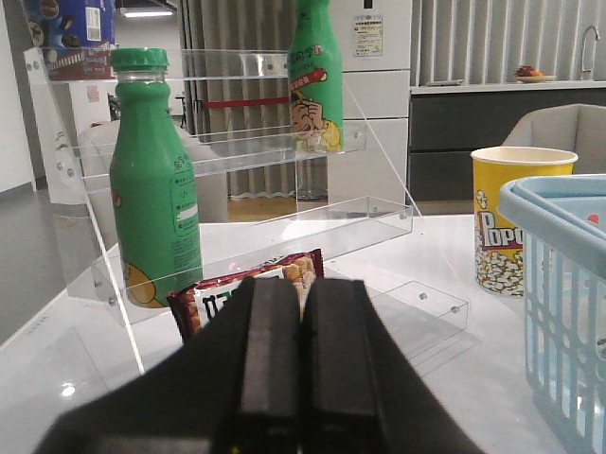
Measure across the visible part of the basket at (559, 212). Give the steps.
Physical span ≈ 20.5 cm
Edges: (552, 177), (552, 427)
Span in the image = 427 - 177 = 250 px
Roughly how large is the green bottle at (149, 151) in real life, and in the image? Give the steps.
Physical span ≈ 19.9 cm
Edges: (140, 48), (164, 305)
Span in the image = sqrt((164 - 140)^2 + (305 - 48)^2) = 258 px
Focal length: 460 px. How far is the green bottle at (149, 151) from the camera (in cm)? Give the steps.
Distance = focal length * physical span / span in the image = 460 * 19.9 / 258 = 35.5 cm
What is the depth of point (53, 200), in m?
0.510
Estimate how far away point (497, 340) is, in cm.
50.6
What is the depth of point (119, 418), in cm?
6.1
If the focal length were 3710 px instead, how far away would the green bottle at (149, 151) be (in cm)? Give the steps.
Distance = focal length * physical span / span in the image = 3710 * 19.9 / 258 = 286.2 cm
